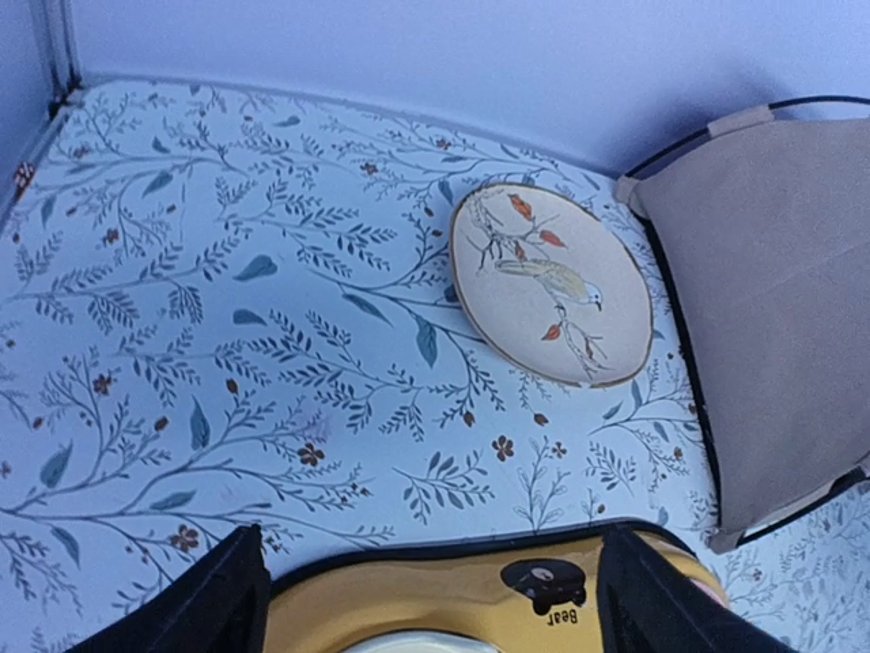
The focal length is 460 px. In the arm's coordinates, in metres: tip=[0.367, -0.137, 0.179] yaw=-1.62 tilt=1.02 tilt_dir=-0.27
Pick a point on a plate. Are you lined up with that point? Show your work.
Plate: at (551, 285)
Spot straight below the gripper: (329, 561)
Gap right in the picture ≈ 0.161 m
Gap up in the picture ≈ 0.214 m
Picture right, in the arm's axes = (cos(yaw), sin(yaw)) = (cos(-1.62), sin(-1.62)) = (-0.049, -0.999)
Picture up, in the arm's axes = (-sin(yaw), cos(yaw)) = (0.999, -0.049)
Move = gap right · picture right + gap up · picture up = 0.161 · (-0.049, -0.999) + 0.214 · (0.999, -0.049) = (0.206, -0.171) m
New position = tip + move = (0.367, -0.137) + (0.206, -0.171) = (0.573, -0.308) m
Distance to move = √(0.206² + (-0.171)²) = 0.268 m
Lined up (within 0.02 m)? 0.268 ≥ 0.02, so no
